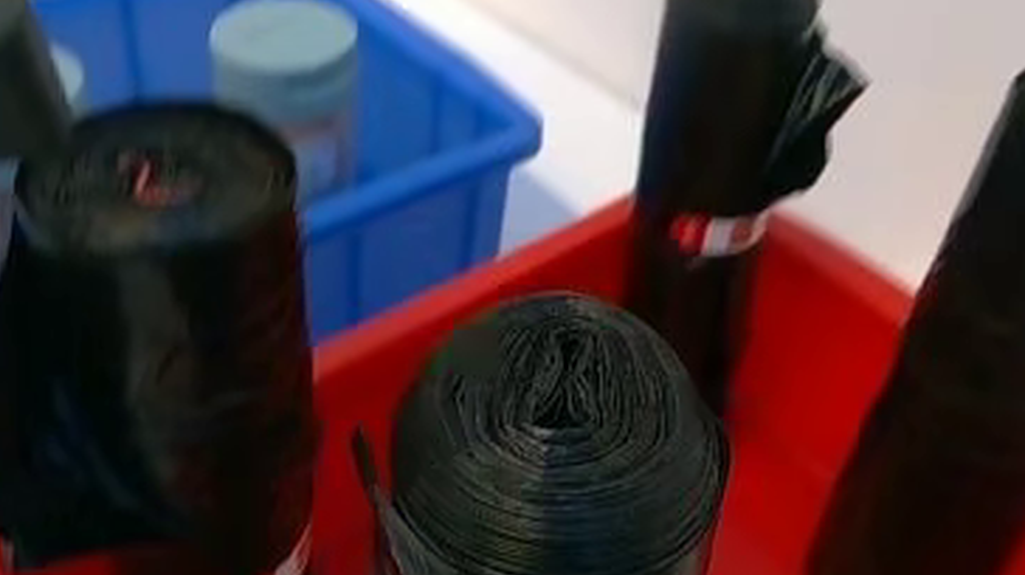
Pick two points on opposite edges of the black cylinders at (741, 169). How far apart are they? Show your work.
Physical size ≈ 4.4 cm
Endpoints: (643, 152), (815, 182)
Size in the image = √((815 − 643)² + (182 − 152)²) = 175 px
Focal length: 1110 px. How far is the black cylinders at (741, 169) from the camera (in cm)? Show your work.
Distance = focal length × physical size / size in the image = 1110 × 4.4 / 175 = 27.9 cm
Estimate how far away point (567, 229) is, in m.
0.325
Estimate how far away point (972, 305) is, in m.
0.236
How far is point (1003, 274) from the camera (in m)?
0.227
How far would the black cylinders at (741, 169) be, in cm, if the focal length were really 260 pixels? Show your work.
Distance = focal length × physical size / size in the image = 260 × 4.4 / 175 = 6.5 cm
